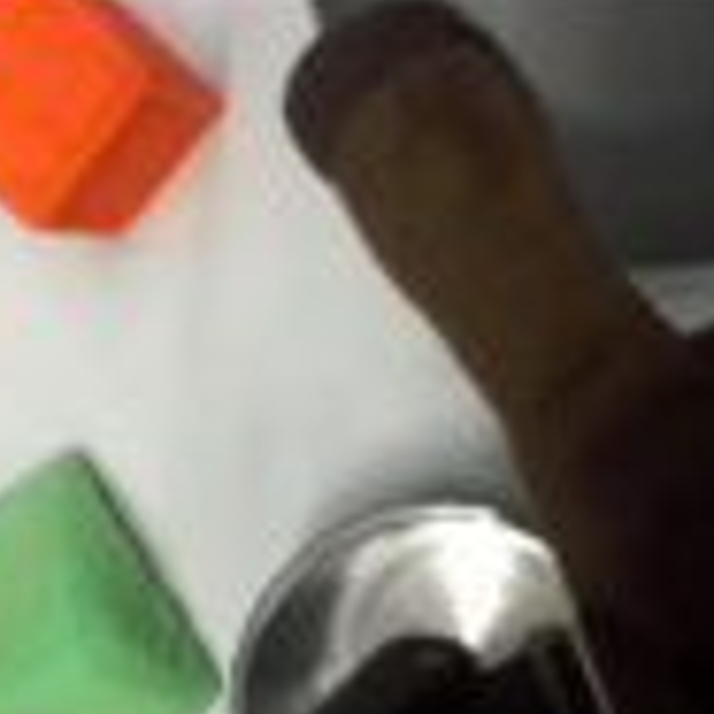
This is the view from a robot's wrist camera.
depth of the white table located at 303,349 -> 314 millimeters
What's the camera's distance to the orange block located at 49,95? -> 273 millimeters
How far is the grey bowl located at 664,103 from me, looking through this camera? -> 276 millimeters
